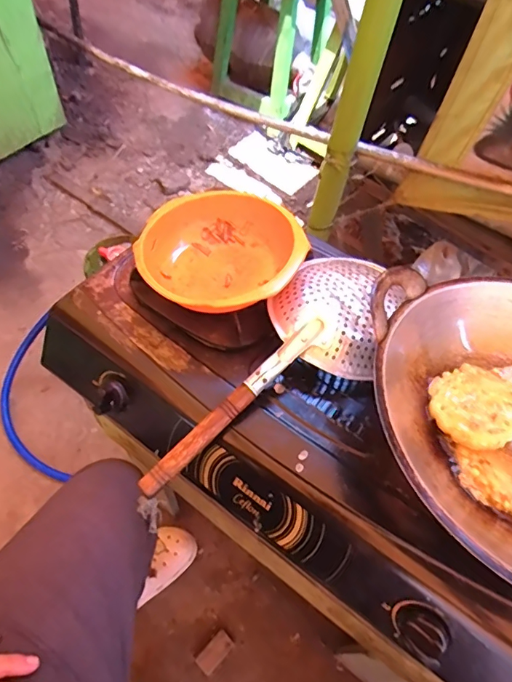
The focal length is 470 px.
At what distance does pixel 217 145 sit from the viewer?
62.60 inches

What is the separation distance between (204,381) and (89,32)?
1919 millimetres

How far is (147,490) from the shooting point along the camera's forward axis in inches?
19.11

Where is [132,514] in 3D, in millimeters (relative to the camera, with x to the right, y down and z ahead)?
(-145, 202, 547)

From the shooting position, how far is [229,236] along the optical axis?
64.3 cm

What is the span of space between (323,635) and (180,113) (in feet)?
5.273

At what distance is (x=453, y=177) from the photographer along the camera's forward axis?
0.873m

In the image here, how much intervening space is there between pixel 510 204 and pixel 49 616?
0.920 meters

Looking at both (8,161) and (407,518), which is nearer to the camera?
(407,518)

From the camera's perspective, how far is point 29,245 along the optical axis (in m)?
1.441

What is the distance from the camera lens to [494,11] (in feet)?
2.172

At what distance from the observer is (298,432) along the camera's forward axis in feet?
1.709

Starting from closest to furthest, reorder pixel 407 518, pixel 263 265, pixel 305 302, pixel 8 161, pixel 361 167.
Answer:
pixel 407 518 < pixel 305 302 < pixel 263 265 < pixel 361 167 < pixel 8 161

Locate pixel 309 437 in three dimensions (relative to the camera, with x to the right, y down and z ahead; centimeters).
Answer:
(5.9, 10.7, 52.0)

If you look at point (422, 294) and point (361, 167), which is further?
point (361, 167)

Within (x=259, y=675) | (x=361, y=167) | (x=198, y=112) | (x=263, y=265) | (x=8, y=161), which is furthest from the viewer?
(x=198, y=112)

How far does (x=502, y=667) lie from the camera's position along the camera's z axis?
428 mm

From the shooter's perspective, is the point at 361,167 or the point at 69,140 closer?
the point at 361,167

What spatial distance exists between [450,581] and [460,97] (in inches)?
28.42

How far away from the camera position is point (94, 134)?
1573 mm

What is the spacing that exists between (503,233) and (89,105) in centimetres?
141.4

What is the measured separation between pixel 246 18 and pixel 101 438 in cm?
131.2

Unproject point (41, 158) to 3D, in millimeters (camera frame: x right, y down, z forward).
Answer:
(-715, -608, 1568)
